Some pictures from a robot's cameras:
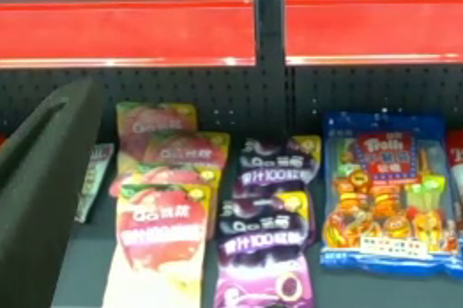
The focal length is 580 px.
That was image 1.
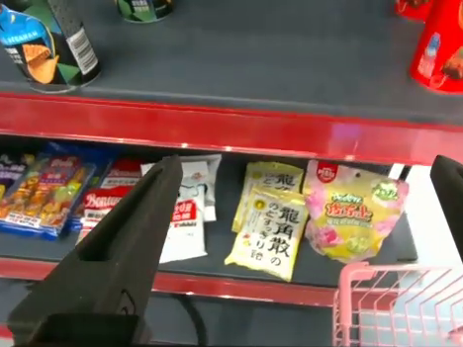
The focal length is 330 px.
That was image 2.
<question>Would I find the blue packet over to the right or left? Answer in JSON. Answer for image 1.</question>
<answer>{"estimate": "right"}</answer>
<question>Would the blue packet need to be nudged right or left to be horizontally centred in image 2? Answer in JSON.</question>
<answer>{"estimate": "right"}</answer>
